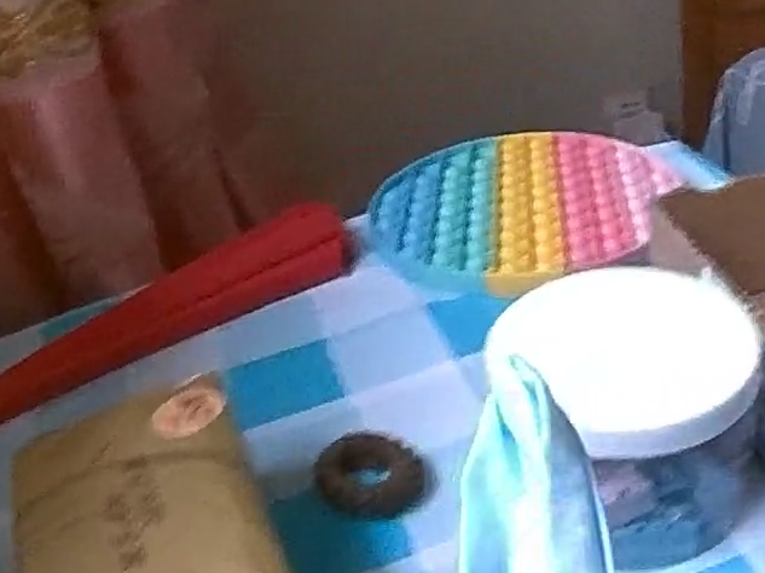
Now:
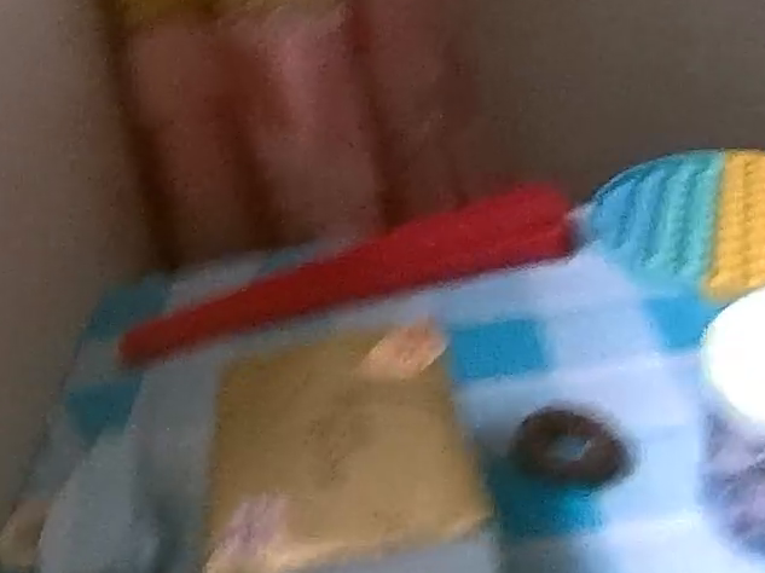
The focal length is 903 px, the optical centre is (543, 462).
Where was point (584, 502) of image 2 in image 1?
[391, 530]
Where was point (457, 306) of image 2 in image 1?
[243, 341]
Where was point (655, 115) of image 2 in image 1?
[433, 99]
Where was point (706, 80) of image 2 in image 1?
[480, 56]
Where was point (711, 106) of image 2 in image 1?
[488, 82]
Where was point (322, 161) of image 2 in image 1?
[95, 208]
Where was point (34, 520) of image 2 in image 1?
out of view
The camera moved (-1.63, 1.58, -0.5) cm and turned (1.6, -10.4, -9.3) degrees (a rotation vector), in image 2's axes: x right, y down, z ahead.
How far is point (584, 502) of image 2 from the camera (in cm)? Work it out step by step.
Match in image 1: (391, 530)
Lens distortion: small
Without the rotation = (391, 530) rotated by (-1.6, 10.4, 9.3) degrees = (545, 542)
Parallax in y = 542 - 502 = 40 px
Pixels from centre = 542 - 462 = 80 px
Depth = (focal length · move down - pixels from centre · move ahead) / parallax = (903 · 1.58 - 80 · (-0.5)) / 40 = (1426.74 - (-40)) / 40 = 1466.74 / 40 = 36.7 cm
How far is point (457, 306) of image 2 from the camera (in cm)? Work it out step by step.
Match in image 1: (243, 341)
Lens distortion: too large to triangulate
Depth by eye ≈ 49.8 cm
